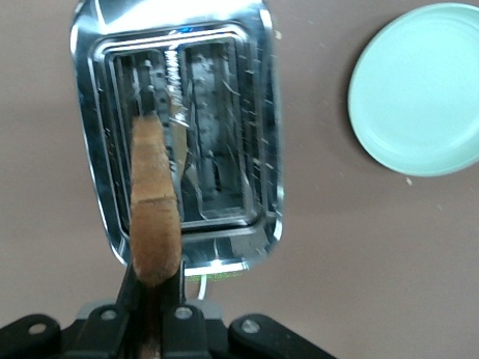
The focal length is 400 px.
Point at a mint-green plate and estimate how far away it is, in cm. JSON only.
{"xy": [429, 91], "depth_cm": 47.1}
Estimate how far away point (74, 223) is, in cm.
52.7
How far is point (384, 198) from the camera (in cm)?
51.3
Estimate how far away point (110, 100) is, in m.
0.299
